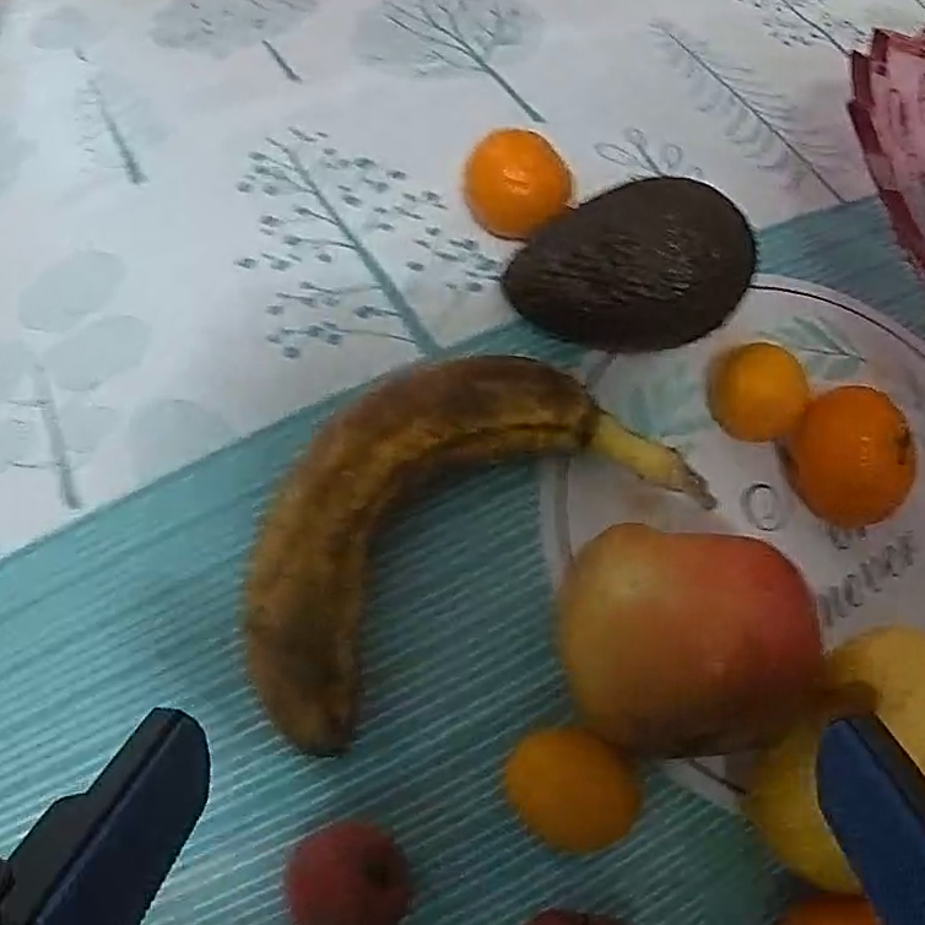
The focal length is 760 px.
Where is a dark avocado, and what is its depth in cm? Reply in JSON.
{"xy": [647, 265], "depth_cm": 21.4}
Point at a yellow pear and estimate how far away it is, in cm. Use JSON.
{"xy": [907, 675], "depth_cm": 16.3}
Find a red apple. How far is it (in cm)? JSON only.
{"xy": [347, 880], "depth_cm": 16.1}
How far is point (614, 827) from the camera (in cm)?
17.7
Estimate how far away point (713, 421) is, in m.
0.248
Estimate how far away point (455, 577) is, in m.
0.219
